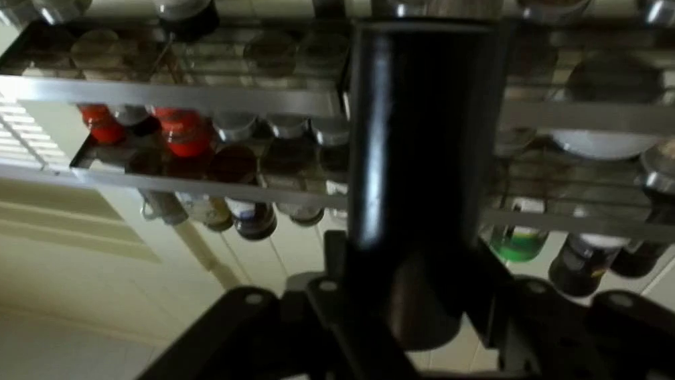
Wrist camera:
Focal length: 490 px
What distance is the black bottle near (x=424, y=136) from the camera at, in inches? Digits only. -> 4.9
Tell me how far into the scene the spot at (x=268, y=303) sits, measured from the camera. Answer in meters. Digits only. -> 0.115
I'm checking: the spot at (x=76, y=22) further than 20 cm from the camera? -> Yep.
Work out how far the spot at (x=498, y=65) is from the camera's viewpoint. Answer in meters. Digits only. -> 0.123
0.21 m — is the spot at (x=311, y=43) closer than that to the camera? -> Nope.
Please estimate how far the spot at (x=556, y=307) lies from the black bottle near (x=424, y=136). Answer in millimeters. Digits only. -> 51
